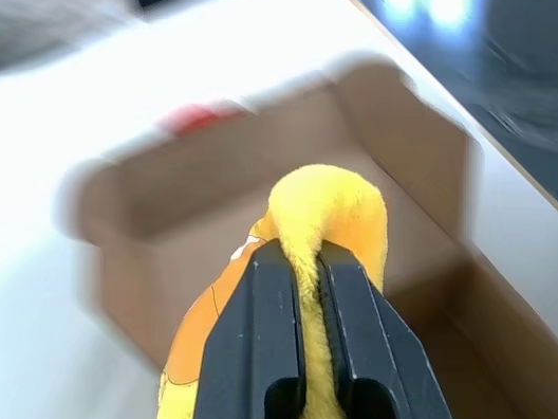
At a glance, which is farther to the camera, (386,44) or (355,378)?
(386,44)

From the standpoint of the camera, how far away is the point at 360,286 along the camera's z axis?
74 millimetres

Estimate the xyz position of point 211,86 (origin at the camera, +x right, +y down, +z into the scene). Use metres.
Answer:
(-0.076, -0.140, 0.475)

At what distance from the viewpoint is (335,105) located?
329mm

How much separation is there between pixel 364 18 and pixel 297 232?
483 millimetres

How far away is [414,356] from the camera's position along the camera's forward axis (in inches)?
2.49

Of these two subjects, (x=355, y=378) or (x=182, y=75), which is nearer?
(x=355, y=378)

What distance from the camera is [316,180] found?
0.336ft

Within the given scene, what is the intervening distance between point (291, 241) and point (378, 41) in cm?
43.6

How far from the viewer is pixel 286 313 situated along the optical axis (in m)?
0.07

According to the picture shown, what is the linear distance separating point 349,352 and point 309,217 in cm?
3.6

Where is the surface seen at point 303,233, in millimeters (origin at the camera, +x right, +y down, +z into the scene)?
(5, 5, 87)

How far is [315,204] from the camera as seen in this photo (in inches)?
3.74

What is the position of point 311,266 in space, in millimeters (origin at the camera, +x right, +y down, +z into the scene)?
(6, 11, 79)

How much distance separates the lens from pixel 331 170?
0.11 meters

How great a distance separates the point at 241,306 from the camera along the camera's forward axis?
0.07m

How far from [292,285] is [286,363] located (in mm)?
16

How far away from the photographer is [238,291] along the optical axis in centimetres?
7.3

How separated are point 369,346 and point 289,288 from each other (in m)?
0.02

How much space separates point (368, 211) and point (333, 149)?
0.24 m
